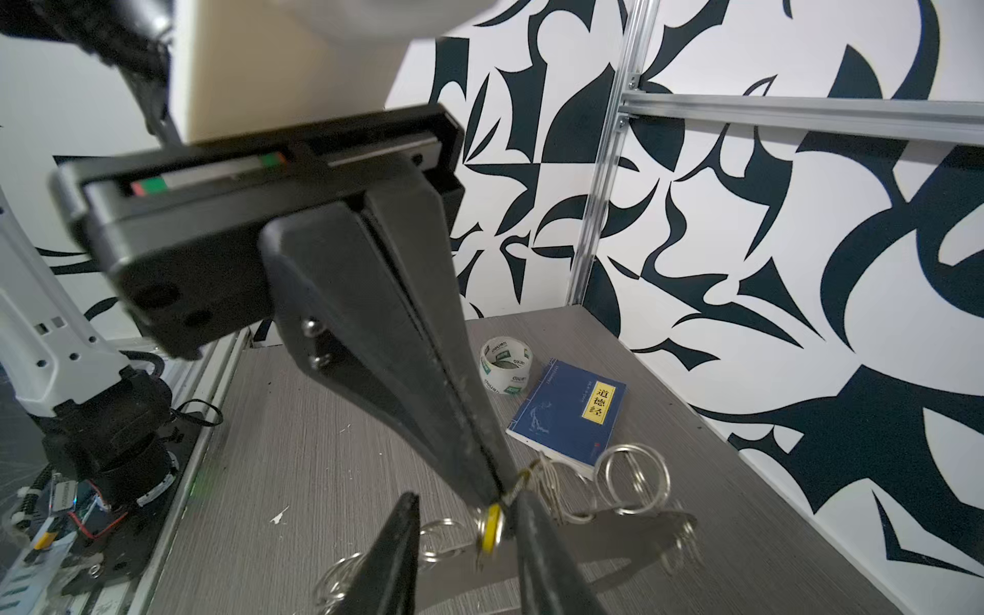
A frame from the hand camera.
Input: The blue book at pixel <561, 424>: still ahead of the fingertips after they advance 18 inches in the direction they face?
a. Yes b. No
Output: b
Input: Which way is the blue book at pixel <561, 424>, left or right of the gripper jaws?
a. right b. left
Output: a
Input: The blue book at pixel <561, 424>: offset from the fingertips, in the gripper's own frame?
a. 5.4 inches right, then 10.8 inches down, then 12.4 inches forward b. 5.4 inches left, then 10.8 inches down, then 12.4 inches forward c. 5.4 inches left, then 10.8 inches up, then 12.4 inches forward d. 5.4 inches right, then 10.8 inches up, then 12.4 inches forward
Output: a
